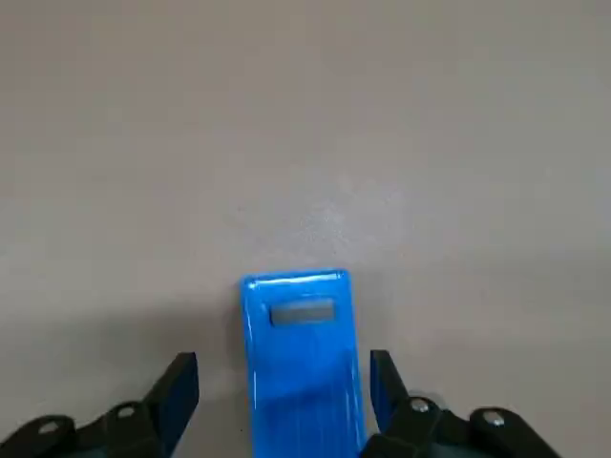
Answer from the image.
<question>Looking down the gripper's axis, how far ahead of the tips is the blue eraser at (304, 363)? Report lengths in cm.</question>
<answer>0.6 cm from the fingertips.</answer>
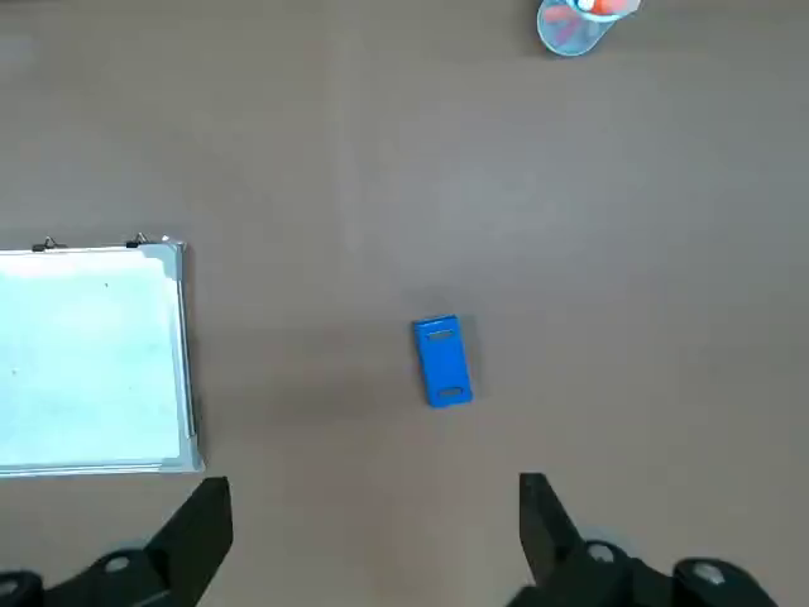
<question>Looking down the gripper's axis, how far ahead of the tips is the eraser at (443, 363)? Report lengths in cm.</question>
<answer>43.9 cm from the fingertips.</answer>
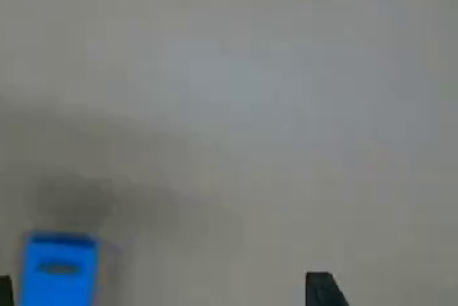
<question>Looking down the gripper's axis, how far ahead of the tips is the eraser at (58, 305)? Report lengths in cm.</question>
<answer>21.4 cm from the fingertips.</answer>
